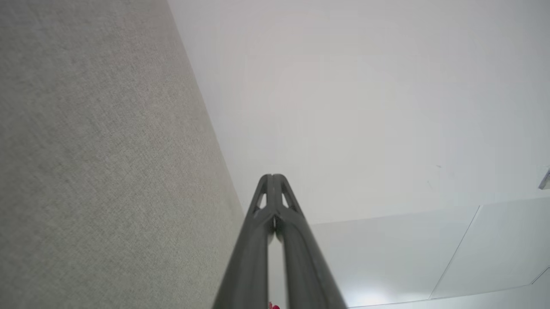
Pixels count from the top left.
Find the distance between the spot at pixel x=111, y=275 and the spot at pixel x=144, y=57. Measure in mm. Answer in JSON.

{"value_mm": 228}

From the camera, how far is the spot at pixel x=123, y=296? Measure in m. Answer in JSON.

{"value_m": 0.172}

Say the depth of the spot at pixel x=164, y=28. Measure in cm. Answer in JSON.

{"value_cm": 30.4}

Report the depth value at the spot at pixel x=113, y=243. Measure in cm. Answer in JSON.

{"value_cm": 17.0}

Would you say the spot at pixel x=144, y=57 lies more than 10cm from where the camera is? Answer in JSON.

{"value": true}

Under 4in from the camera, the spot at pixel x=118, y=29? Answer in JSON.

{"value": false}

